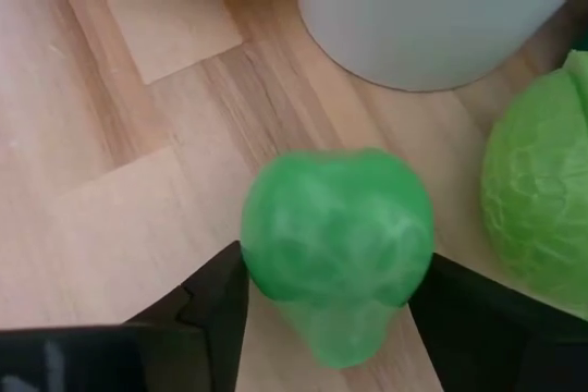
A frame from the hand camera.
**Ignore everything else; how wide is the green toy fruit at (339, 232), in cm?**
4.6cm

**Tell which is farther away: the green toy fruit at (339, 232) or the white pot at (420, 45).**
the white pot

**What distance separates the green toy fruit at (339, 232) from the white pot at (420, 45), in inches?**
2.8in

